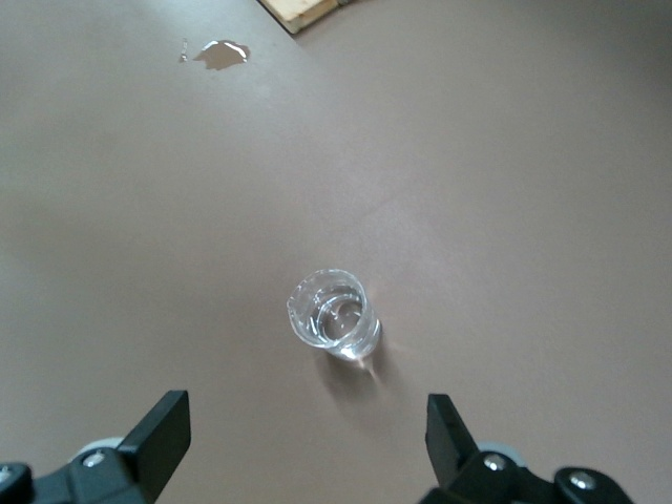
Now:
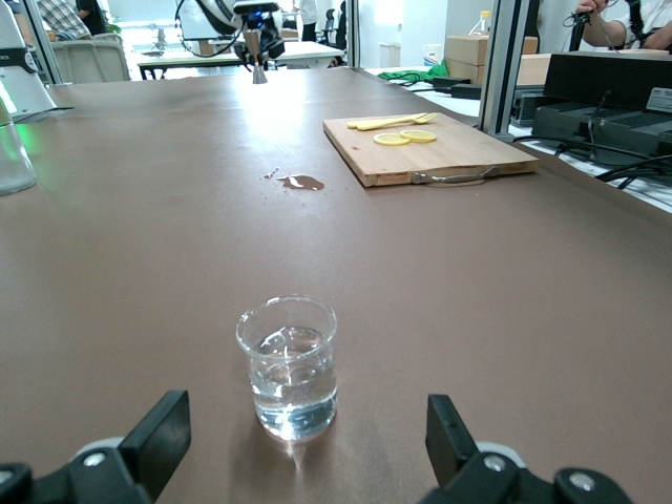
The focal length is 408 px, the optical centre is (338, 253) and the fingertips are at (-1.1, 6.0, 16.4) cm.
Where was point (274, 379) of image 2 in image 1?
[332, 341]
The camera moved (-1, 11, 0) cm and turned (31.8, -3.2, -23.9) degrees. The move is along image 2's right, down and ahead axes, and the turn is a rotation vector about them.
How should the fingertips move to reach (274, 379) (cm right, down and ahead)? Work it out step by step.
Match in image 1: (332, 341)
Lens distortion: small
With the camera's turn undone = (332, 341) rotated by (-31.8, 3.2, 23.9) degrees = (251, 627)
Shift in y = 627 − 379 = 248 px
Pixels from centre = 627 − 253 = 374 px
Depth = (focal length × move down − pixels from centre × move ahead) / shift = (408 × 11 − 374 × 0) / 248 = (4488 − 0) / 248 = 4488 / 248 = 18.1 cm
Right of the camera = (x − centre x) × depth / focal length = (274 − 338) × 18.1 / 408 = -2.8 cm
Down from the camera = (y − centre y) × depth / focal length = (379 − 253) × 18.1 / 408 = 5.6 cm
Offset = (right, down, depth) − fingertips = (-2.8, 5.6, 18.1) − (-1.1, 6.0, 16.4) = (-1.7, -0.4, 1.7) cm
Is that point where the fingertips would close? no
